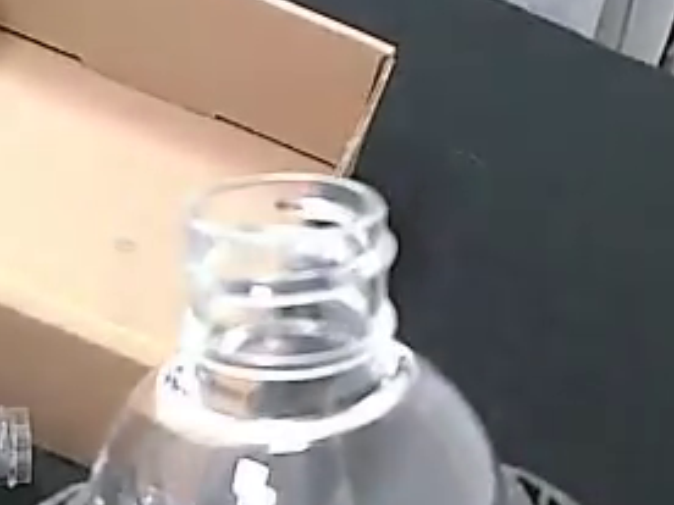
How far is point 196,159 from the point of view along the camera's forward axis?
35.2 centimetres

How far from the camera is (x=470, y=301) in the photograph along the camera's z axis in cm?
33.7

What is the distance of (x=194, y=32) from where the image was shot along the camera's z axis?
1.171ft

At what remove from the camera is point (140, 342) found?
0.821 feet

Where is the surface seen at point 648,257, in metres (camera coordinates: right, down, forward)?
(0.102, 0.002, 0.367)

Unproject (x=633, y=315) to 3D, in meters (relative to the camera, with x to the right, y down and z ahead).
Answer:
(0.093, 0.020, 0.348)

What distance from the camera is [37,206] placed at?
325 millimetres

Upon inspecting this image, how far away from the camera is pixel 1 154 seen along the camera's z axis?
1.105 feet

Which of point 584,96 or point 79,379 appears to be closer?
point 79,379

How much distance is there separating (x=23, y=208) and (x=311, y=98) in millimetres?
98

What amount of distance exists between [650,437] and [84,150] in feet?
0.625

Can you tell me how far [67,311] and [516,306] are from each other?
0.484 ft

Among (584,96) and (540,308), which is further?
(584,96)

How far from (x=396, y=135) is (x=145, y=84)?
0.283ft

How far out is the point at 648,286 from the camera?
0.358 meters

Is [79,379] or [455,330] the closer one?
[79,379]

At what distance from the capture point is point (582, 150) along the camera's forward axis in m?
0.398
